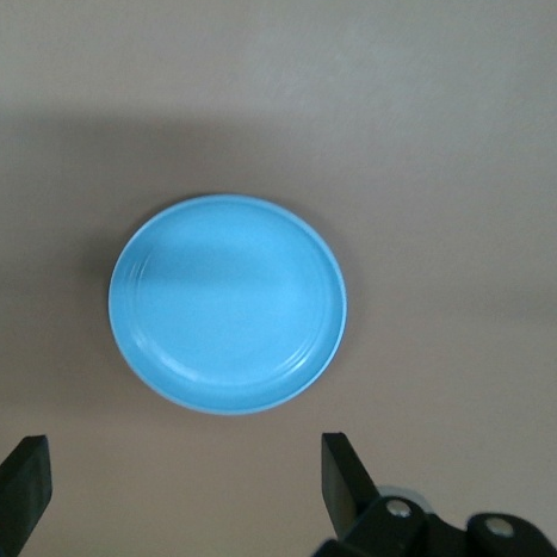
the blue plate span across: 196 mm
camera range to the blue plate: 399 mm
